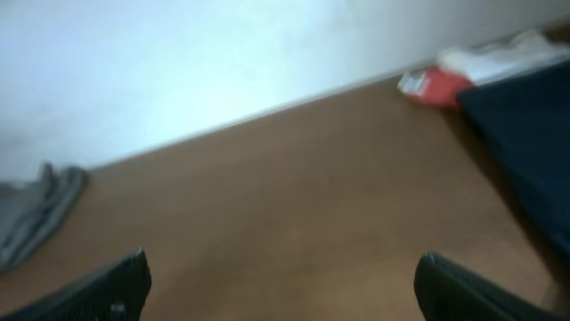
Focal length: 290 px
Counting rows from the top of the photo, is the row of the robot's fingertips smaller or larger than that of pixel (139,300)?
smaller

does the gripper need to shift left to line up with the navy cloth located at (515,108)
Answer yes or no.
no

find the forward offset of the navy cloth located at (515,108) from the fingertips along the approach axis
29.8 centimetres

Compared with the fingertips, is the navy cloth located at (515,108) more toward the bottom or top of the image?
top

